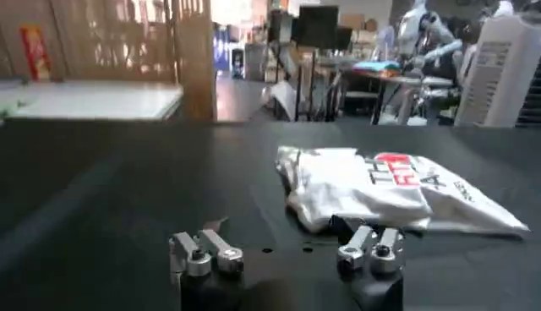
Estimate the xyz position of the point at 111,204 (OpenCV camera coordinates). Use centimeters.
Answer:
(-21.1, 6.5, 37.3)

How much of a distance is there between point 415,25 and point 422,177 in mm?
3013

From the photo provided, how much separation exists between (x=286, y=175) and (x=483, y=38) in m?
1.648

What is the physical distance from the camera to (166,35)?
1.257 m

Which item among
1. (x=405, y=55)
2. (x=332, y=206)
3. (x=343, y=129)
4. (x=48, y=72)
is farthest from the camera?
(x=405, y=55)

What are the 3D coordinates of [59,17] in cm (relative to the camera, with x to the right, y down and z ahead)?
(-93.2, -61.7, 123.7)

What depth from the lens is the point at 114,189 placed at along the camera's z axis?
405 millimetres

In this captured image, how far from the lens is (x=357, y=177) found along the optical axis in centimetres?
38.7

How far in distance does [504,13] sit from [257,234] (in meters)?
2.211

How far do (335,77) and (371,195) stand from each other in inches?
87.68

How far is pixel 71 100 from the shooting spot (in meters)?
0.896

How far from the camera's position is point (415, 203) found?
0.341m

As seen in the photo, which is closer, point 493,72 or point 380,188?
point 380,188

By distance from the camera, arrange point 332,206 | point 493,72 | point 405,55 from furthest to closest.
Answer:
point 405,55
point 493,72
point 332,206

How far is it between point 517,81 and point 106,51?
186.0 cm

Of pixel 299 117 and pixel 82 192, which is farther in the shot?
pixel 299 117

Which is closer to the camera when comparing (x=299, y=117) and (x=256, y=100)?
(x=299, y=117)

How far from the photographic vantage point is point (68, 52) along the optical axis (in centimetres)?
128.7

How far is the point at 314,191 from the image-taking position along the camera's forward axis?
0.369 meters

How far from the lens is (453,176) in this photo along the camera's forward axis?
1.340 feet

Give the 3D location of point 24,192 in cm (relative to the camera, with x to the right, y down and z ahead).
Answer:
(-34.3, 5.1, 38.9)

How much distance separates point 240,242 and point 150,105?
72.2 centimetres

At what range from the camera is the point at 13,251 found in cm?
28.7
